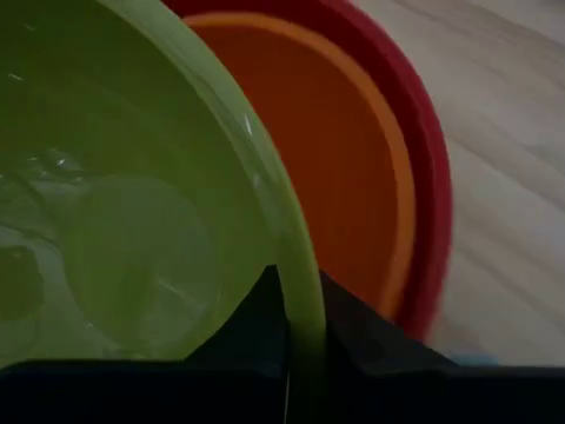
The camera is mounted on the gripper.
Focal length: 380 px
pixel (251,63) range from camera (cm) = 20.4
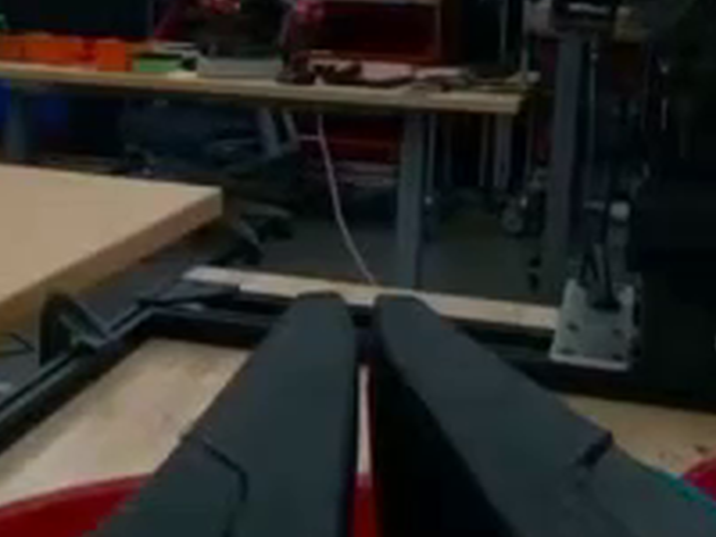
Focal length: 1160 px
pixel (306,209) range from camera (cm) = 391.9
